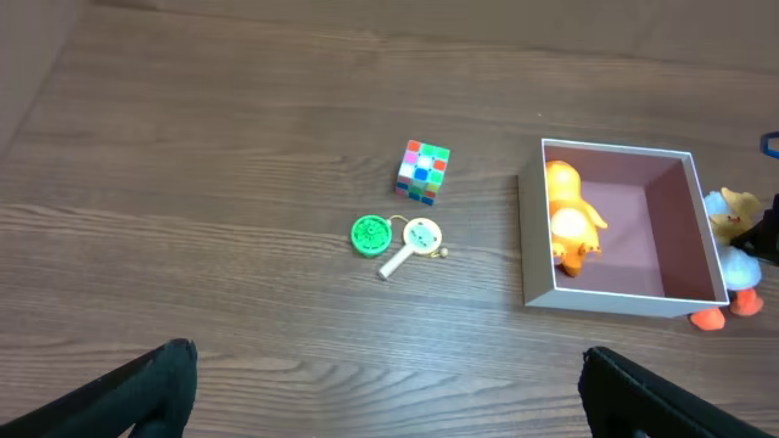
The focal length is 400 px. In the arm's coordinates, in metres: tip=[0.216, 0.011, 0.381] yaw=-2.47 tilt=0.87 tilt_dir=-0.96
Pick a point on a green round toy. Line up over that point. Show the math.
Green round toy: at (371, 230)
Spot straight below the gripper: (367, 385)
Offset right in the image ≈ 0.000 m
Offset up in the image ≈ 0.183 m
Image right, in the arm's axes = (cos(yaw), sin(yaw)) = (cos(-2.47), sin(-2.47)) = (-0.783, -0.622)
Image up, in the arm's axes = (-sin(yaw), cos(yaw)) = (0.622, -0.783)
Move = offset right × image right + offset up × image up = 0.000 × (-0.783, -0.622) + 0.183 × (0.622, -0.783) = (0.114, -0.143) m
Goal = tip + move = (0.216, 0.011) + (0.114, -0.143) = (0.330, -0.132) m
Distance to move = √(0.114² + (-0.143)²) = 0.183 m
Lined up before the move (within 0.02 m)? 0.183 ≥ 0.02, so no
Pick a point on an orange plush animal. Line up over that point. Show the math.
Orange plush animal: at (575, 218)
Spot straight below the gripper: (367, 385)
Offset right in the image ≈ 0.242 m
Offset up in the image ≈ 0.184 m
Image right, in the arm's axes = (cos(yaw), sin(yaw)) = (cos(-2.47), sin(-2.47)) = (-0.783, -0.622)
Image up, in the arm's axes = (-sin(yaw), cos(yaw)) = (0.622, -0.783)
Move = offset right × image right + offset up × image up = 0.242 × (-0.783, -0.622) + 0.184 × (0.622, -0.783) = (-0.075, -0.295) m
Goal = tip + move = (0.216, 0.011) + (-0.075, -0.295) = (0.141, -0.284) m
Distance to move = √((-0.075)² + (-0.295)²) = 0.304 m
Lined up before the move (within 0.02 m)? 0.304 ≥ 0.02, so no
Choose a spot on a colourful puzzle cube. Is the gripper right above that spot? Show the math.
Colourful puzzle cube: at (426, 158)
Spot straight below the gripper: (367, 385)
Offset right in the image ≈ 0.067 m
Offset up in the image ≈ 0.270 m
Image right, in the arm's axes = (cos(yaw), sin(yaw)) = (cos(-2.47), sin(-2.47)) = (-0.783, -0.622)
Image up, in the arm's axes = (-sin(yaw), cos(yaw)) = (0.622, -0.783)
Move = offset right × image right + offset up × image up = 0.067 × (-0.783, -0.622) + 0.270 × (0.622, -0.783) = (0.115, -0.253) m
Goal = tip + move = (0.216, 0.011) + (0.115, -0.253) = (0.331, -0.242) m
Distance to move = √(0.115² + (-0.253)²) = 0.278 m
Lined up (within 0.02 m)? 0.278 ≥ 0.02, so no
